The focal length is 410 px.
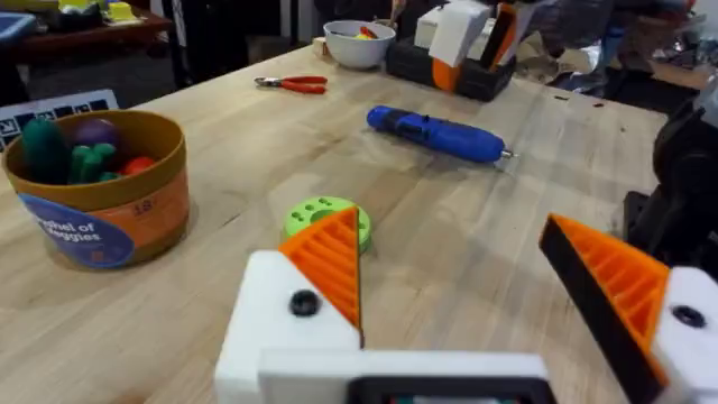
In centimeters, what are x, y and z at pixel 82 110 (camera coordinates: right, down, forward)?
(-92.7, -32.4, 138.5)

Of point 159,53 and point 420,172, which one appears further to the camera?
point 159,53

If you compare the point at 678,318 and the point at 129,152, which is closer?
the point at 678,318

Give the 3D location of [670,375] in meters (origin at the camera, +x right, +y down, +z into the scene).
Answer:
(0.112, 0.060, 0.145)

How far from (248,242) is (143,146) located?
0.15m

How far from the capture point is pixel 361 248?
0.41 meters

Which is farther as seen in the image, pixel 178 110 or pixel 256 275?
pixel 178 110

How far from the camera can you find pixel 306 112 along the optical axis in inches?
26.80

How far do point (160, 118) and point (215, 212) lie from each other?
0.11 meters

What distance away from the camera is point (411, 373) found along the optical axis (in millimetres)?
101

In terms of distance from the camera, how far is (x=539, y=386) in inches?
4.67

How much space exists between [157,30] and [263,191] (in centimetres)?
127.6

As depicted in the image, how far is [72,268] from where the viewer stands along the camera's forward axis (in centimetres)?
37.0

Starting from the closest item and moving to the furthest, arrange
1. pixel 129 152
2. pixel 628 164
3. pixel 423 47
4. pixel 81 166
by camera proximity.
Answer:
pixel 81 166, pixel 129 152, pixel 628 164, pixel 423 47

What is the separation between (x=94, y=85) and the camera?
2920mm

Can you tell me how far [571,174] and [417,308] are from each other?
35.9cm

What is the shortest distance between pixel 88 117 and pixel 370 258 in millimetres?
308

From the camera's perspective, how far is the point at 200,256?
396mm

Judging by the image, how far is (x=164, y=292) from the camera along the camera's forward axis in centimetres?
35.7

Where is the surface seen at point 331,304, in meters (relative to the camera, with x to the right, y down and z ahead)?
(-0.008, 0.034, 0.141)

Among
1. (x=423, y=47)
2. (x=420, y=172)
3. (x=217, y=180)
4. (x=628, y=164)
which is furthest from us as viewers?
(x=423, y=47)

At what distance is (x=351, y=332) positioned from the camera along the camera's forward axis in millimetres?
125

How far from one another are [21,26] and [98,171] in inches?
46.35
